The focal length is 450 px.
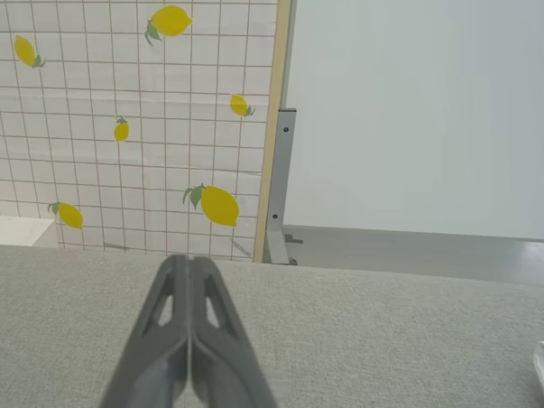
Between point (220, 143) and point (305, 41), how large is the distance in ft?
0.91

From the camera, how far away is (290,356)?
31.9 cm

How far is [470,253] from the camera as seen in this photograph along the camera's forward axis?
115.5 centimetres

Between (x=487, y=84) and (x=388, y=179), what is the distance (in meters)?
0.26

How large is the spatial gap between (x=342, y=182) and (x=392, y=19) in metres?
0.34

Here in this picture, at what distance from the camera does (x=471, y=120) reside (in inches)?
40.19

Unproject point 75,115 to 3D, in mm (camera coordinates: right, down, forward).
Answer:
(-373, -171, 801)

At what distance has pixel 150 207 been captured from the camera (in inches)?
34.85

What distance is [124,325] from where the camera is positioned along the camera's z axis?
31.6 centimetres

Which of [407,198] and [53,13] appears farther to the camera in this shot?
[407,198]

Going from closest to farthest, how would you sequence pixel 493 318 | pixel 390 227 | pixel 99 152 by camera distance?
pixel 493 318, pixel 99 152, pixel 390 227

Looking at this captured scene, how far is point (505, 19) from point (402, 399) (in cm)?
86.2

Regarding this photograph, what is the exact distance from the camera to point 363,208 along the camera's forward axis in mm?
1092

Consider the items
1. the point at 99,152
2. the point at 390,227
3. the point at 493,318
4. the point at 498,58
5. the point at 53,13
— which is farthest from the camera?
the point at 390,227

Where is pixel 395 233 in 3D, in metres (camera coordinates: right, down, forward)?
(0.281, 0.071, 1.126)

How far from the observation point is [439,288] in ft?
1.45

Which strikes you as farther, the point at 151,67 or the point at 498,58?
the point at 498,58

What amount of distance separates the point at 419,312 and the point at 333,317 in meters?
0.08

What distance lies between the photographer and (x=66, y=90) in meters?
0.78

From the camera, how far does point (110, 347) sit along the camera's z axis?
29.3 cm

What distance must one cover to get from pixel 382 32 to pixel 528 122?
0.36 metres

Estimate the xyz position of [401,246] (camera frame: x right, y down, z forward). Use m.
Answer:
(0.297, 0.104, 1.140)

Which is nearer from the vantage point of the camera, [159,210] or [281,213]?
[159,210]
